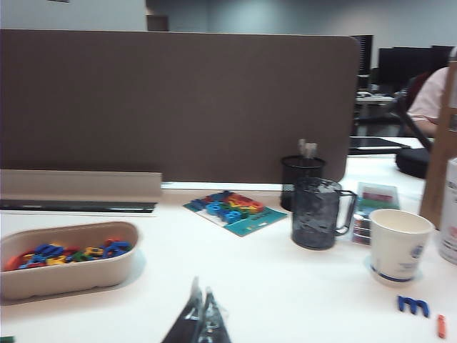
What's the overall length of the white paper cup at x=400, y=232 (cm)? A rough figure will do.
10 cm.
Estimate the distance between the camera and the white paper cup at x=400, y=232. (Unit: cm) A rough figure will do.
40 cm.
